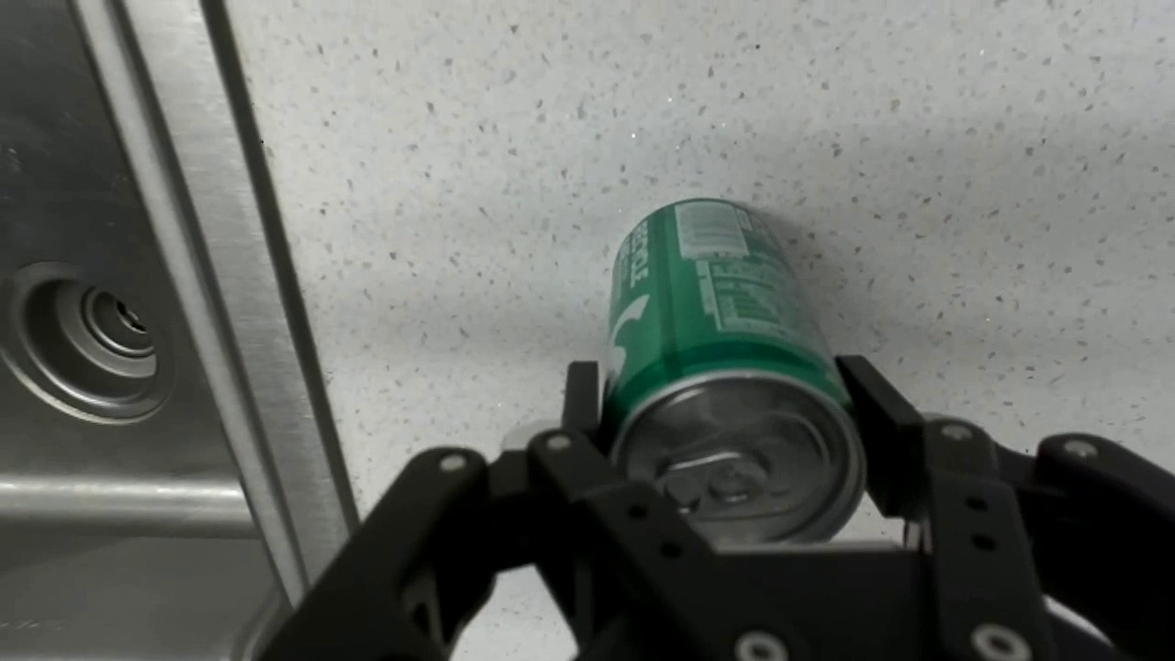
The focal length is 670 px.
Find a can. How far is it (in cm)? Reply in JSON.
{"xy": [728, 428], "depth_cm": 13.6}
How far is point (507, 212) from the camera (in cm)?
22.6
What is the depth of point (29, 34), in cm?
33.5
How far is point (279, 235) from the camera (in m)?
0.235
